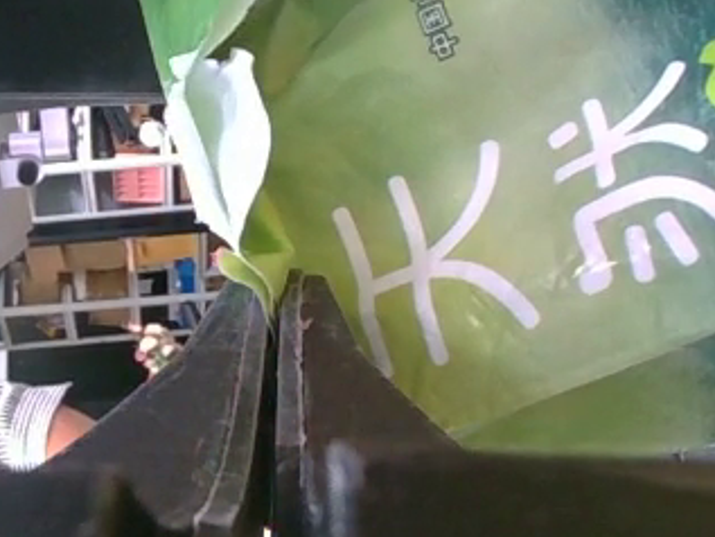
Q: In this picture, how far from the camera is point x=262, y=183 (centimeters)?
A: ~14.8 cm
Q: need distance point x=233, y=456 to point x=64, y=59
(in centimeters)
A: ~15.5 cm
Q: Relative to the camera, is point x=213, y=350 nearer than point x=64, y=59?
A: yes
Q: is point x=357, y=122 behind point x=233, y=456 depth-wise
A: yes
Q: Please report the distance between the lens and point x=526, y=283. (in centimeters)
A: ~14.7 cm
Q: Say the depth of point x=517, y=425. (in centimeters)
A: ~14.8 cm
